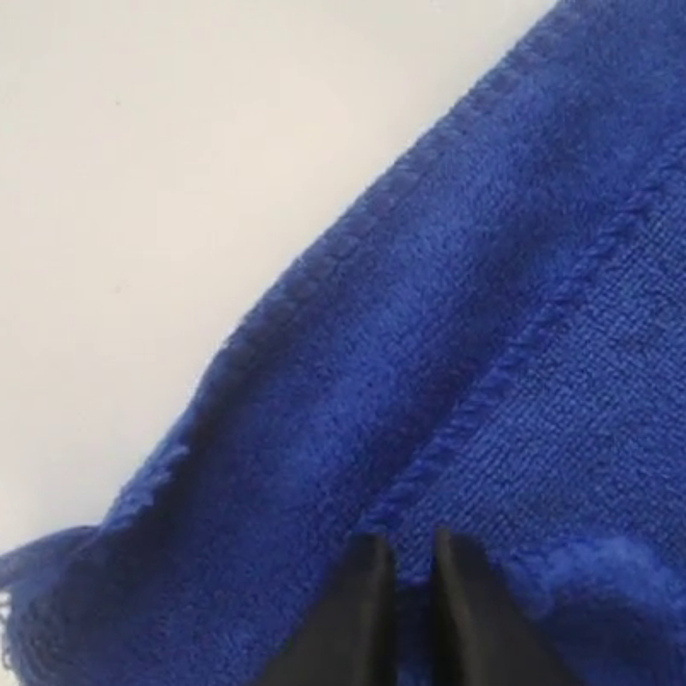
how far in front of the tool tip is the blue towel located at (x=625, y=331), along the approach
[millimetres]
25 millimetres
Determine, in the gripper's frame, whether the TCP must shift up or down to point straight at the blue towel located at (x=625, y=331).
Up
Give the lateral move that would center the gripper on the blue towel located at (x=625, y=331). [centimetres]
Right: 3.4 centimetres
